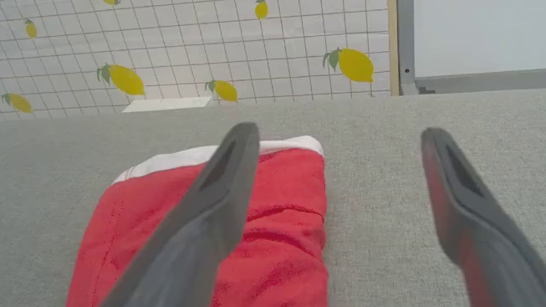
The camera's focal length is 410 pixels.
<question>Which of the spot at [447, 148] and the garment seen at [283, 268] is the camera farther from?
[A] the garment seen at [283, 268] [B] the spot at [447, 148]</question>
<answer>A</answer>
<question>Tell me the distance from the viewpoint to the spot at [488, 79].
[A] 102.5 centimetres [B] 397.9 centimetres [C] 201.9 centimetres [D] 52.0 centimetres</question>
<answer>A</answer>
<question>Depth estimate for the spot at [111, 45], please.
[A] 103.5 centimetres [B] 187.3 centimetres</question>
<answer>A</answer>
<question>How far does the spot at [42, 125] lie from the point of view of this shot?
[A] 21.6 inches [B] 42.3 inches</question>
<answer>A</answer>
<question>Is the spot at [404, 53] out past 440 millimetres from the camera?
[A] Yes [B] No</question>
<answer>A</answer>
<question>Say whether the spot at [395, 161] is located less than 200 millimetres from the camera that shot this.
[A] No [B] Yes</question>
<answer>A</answer>
